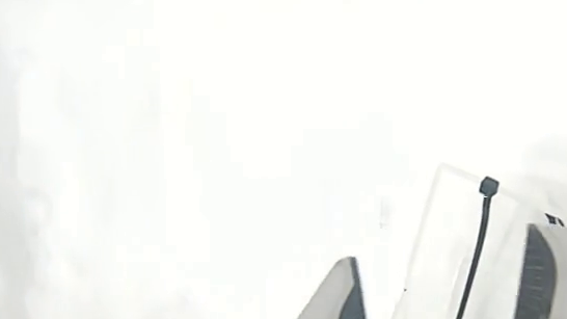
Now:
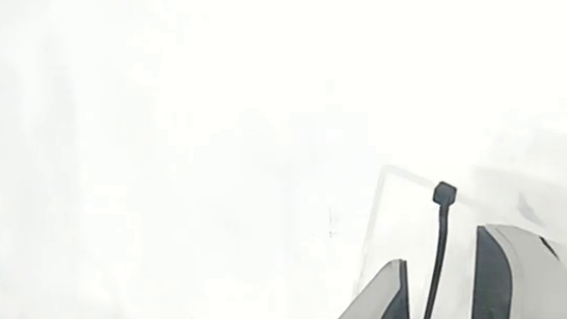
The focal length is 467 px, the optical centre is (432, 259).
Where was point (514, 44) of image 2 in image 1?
[554, 65]
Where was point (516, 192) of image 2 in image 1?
[548, 189]
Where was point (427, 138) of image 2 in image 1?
[475, 143]
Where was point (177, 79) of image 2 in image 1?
[255, 89]
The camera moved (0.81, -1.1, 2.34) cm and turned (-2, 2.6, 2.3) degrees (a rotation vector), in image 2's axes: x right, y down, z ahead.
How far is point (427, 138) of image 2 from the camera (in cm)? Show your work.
Match in image 1: (475, 143)
Lens distortion: small
With the camera's turn undone = (475, 143) rotated by (2, -2.6, -2.3) degrees = (449, 125)
Shift in x = 449 - 427 = 22 px
Pixels from centre = 449 - 432 = 17 px
Depth = (focal length * move right - pixels from centre * move ahead) / shift = (467 * 0.81 - 17 * 2.34) / 22 = (378.27 - 39.78) / 22 = 338.49 / 22 = 15.4 cm
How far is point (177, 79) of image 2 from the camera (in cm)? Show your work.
Match in image 1: (255, 89)
Lens distortion: small
With the camera's turn undone = (255, 89) rotated by (2, -2.6, -2.3) degrees = (220, 75)
Shift in x = 220 - 177 = 43 px
Pixels from centre = 220 - 432 = -212 px
Depth = (focal length * move right - pixels from centre * move ahead) / shift = (467 * 0.81 - (-212) * 2.34) / 43 = (378.27 - (-496.08)) / 43 = 874.35 / 43 = 20.3 cm
